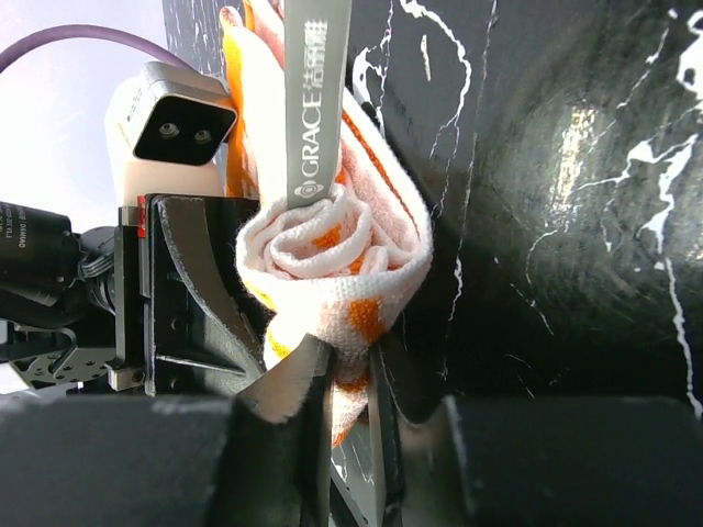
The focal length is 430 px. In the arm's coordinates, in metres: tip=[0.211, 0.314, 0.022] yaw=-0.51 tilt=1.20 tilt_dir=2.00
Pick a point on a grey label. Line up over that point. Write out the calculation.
Grey label: pixel (315, 22)
Where the gripper would land: (382, 317)
Error right in the image: about 0.041 m (as if seen from straight overhead; perspective puts the point's pixel left of the landing spot)
Error up in the image: about 0.082 m
Image right, in the arm's axes = (cos(yaw), sin(yaw)) = (cos(-0.51), sin(-0.51)) = (0.873, -0.488)
Image up, in the arm's axes = (-sin(yaw), cos(yaw)) = (0.488, 0.873)
Move = error right * image right + error up * image up = 0.041 * (0.873, -0.488) + 0.082 * (0.488, 0.873) = (0.076, 0.052) m
Goal = tip + move = (0.211, 0.314) + (0.076, 0.052) = (0.287, 0.366) m
Distance to move = sqrt(0.076^2 + 0.052^2) = 0.092 m
Lined up to begin with (within 0.02 m)? 0.092 >= 0.02, so no
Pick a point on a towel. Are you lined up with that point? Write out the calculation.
Towel: pixel (337, 264)
Where the gripper would land: (382, 317)
Error right in the image: about 0.021 m (as if seen from straight overhead; perspective puts the point's pixel left of the landing spot)
Error up in the image: about 0.029 m
Image right, in the arm's axes = (cos(yaw), sin(yaw)) = (cos(-0.51), sin(-0.51)) = (0.873, -0.488)
Image up, in the arm's axes = (-sin(yaw), cos(yaw)) = (0.488, 0.873)
Move = error right * image right + error up * image up = 0.021 * (0.873, -0.488) + 0.029 * (0.488, 0.873) = (0.032, 0.015) m
Goal = tip + move = (0.211, 0.314) + (0.032, 0.015) = (0.243, 0.329) m
Distance to move = sqrt(0.032^2 + 0.015^2) = 0.035 m
Lined up (within 0.02 m)? 0.035 >= 0.02, so no
